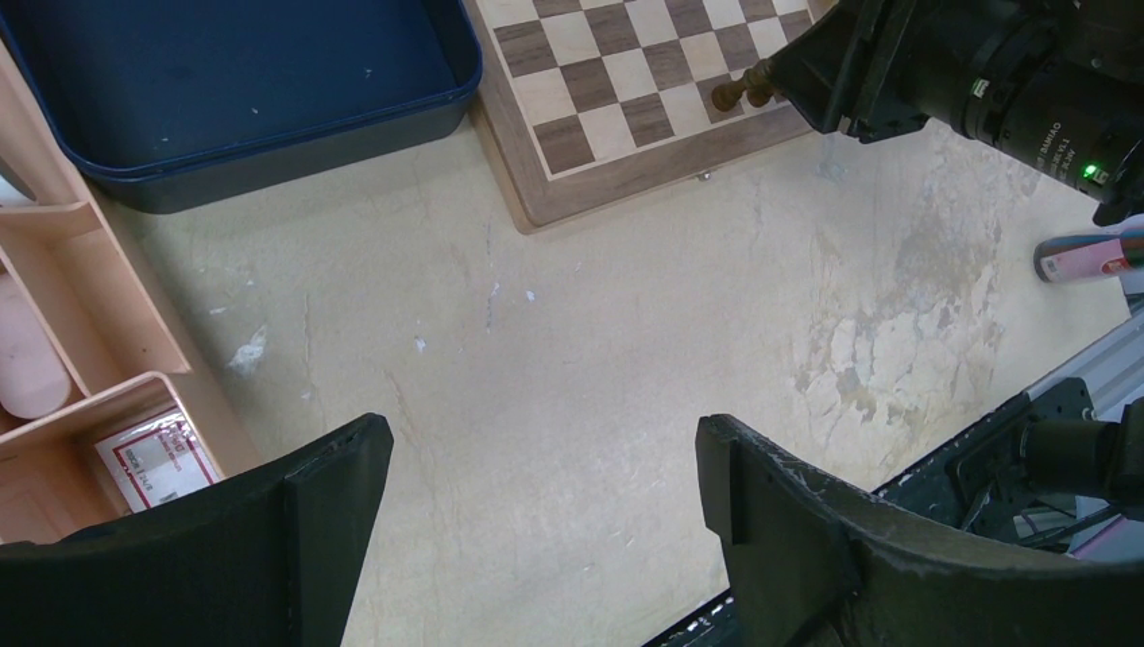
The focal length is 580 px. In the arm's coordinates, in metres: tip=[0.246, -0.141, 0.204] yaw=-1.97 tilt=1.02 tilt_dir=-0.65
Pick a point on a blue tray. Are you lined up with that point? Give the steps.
Blue tray: pixel (212, 97)
Spot straight below the gripper: (435, 416)
Gap right in the picture ≈ -0.121 m
Gap up in the picture ≈ 0.160 m
Picture right, in the arm's axes = (cos(yaw), sin(yaw)) = (cos(-1.97), sin(-1.97)) = (-0.389, -0.921)
Picture up, in the arm's axes = (-sin(yaw), cos(yaw)) = (0.921, -0.389)
Move = gap right * picture right + gap up * picture up = -0.121 * (-0.389, -0.921) + 0.160 * (0.921, -0.389) = (0.194, 0.049) m
Target = tip + move = (0.246, -0.141) + (0.194, 0.049) = (0.440, -0.092) m
Length of the move = sqrt(0.194^2 + 0.049^2) = 0.200 m
Lined up (within 0.02 m)? 0.200 >= 0.02, so no
